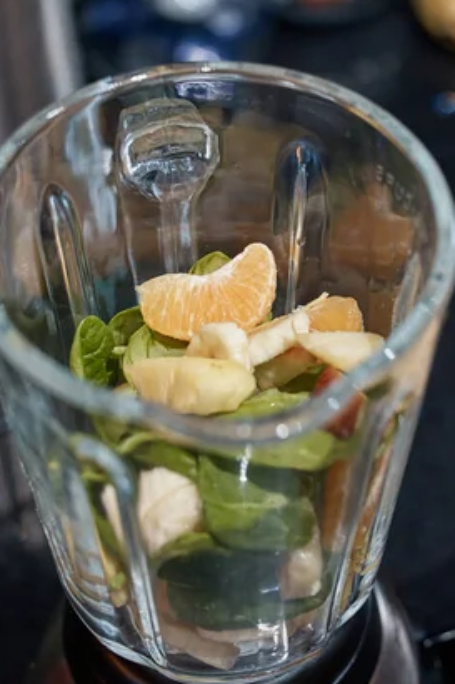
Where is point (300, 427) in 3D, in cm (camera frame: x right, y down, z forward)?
(2, 2, 33)

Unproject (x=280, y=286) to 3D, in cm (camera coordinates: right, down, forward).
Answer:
(2, -2, 48)

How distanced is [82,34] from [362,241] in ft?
1.54

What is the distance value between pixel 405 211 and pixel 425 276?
38 millimetres

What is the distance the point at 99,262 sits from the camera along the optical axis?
18.3 inches

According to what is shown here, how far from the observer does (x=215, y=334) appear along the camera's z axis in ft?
1.25

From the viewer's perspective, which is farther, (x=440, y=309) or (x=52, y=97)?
(x=52, y=97)

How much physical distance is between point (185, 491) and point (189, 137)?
14cm

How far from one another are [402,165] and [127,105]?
0.10 metres

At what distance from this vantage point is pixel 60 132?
0.42 m

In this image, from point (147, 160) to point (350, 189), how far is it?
0.07m

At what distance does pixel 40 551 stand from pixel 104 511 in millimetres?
245

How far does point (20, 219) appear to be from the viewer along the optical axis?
414 millimetres

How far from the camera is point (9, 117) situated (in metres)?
0.67

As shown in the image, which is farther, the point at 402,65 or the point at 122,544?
the point at 402,65

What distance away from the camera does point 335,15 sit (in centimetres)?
88

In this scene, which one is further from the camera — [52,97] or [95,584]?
[52,97]

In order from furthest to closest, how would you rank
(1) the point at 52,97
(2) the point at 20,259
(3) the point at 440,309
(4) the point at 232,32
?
1. (4) the point at 232,32
2. (1) the point at 52,97
3. (2) the point at 20,259
4. (3) the point at 440,309

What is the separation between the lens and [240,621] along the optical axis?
1.28ft

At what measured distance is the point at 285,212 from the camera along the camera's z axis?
1.53 ft

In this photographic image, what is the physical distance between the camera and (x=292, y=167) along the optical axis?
0.45m

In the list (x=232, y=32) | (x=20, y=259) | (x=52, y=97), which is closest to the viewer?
(x=20, y=259)

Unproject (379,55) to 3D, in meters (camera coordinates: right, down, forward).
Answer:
(0.11, -0.20, 0.87)
